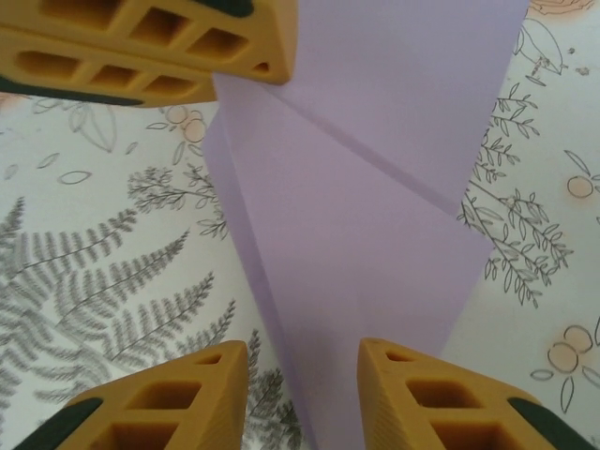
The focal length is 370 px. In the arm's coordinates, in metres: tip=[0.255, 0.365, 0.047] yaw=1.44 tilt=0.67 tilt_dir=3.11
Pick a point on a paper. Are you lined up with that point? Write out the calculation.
Paper: at (361, 260)
Going straight down, the gripper lands at: (310, 345)
Gap right in the picture ≈ 0.018 m
Gap up in the picture ≈ 0.028 m
Picture right, in the arm's axes = (cos(yaw), sin(yaw)) = (cos(1.44), sin(1.44)) = (0.130, 0.991)
Picture up, in the arm's axes = (-sin(yaw), cos(yaw)) = (-0.991, 0.130)
Move = gap right × picture right + gap up × picture up = 0.018 × (0.130, 0.991) + 0.028 × (-0.991, 0.130) = (-0.025, 0.021) m
New position = tip + move = (0.255, 0.365) + (-0.025, 0.021) = (0.230, 0.386) m
Distance to move = √((-0.025)² + 0.021²) = 0.033 m
Lined up (within 0.02 m)? 0.033 ≥ 0.02, so no
